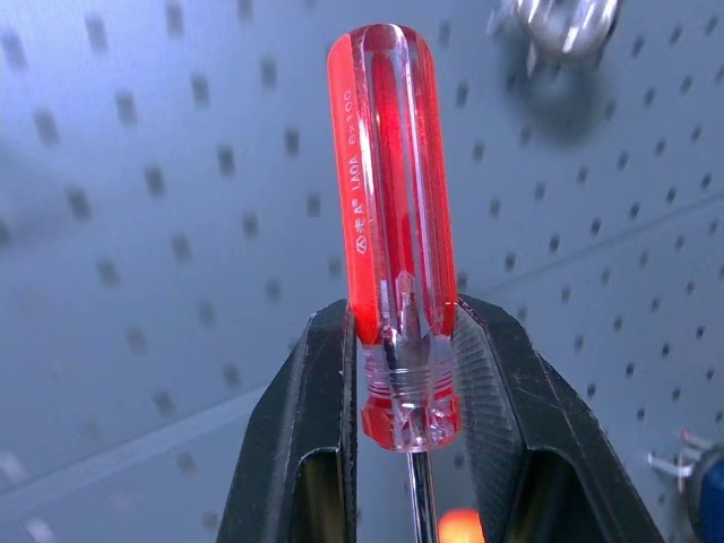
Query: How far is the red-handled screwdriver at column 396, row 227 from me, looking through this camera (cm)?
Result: 9.2 centimeters
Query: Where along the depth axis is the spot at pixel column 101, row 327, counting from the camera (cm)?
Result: 15.1 centimeters
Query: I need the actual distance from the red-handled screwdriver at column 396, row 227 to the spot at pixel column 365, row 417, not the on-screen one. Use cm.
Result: 4.5 centimeters
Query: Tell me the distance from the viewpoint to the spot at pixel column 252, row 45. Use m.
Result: 0.153 meters
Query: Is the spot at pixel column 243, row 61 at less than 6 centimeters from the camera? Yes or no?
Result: no
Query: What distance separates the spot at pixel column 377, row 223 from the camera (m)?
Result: 0.092 meters
